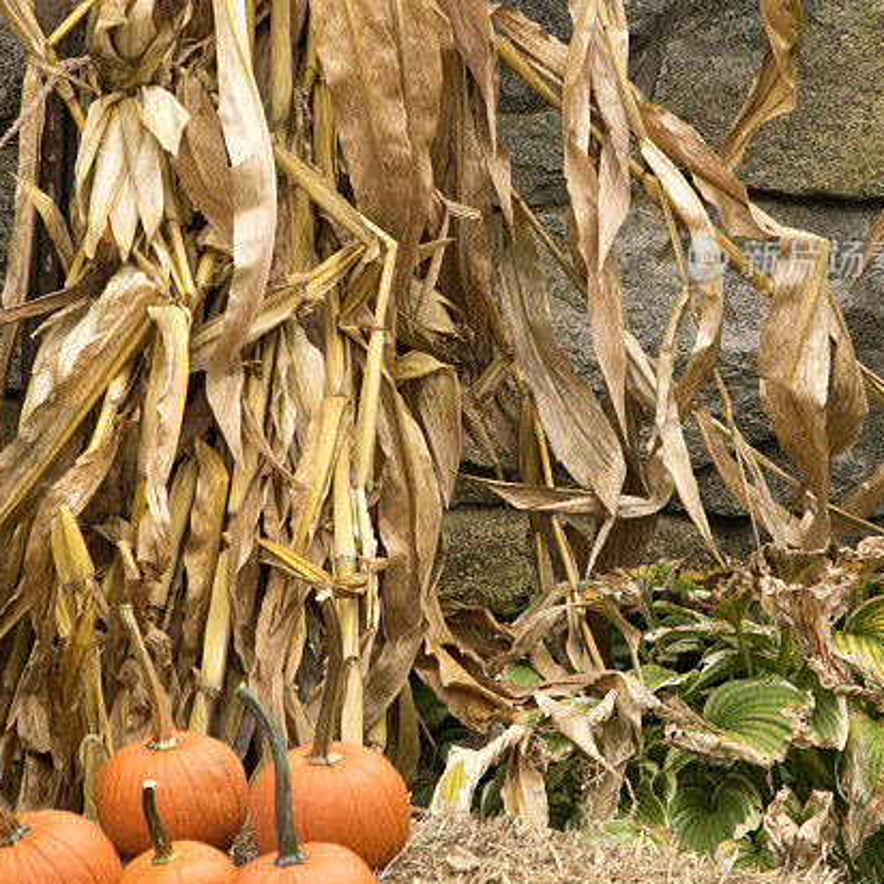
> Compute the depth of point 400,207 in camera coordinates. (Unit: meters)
approximately 2.333 meters
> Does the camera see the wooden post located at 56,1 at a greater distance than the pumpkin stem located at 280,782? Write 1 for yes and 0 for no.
1
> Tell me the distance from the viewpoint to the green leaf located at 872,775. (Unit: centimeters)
approximately 243.6 centimeters
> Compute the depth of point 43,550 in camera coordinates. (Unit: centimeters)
approximately 220.7 centimeters
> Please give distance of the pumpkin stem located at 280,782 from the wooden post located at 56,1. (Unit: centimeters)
approximately 84.8 centimeters
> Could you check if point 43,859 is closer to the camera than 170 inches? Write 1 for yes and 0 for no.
1
